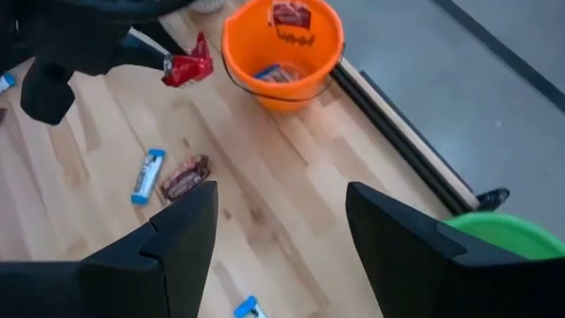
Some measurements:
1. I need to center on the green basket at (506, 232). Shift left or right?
That's right.
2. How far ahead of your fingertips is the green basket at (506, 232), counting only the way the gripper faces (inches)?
6.7in or so.
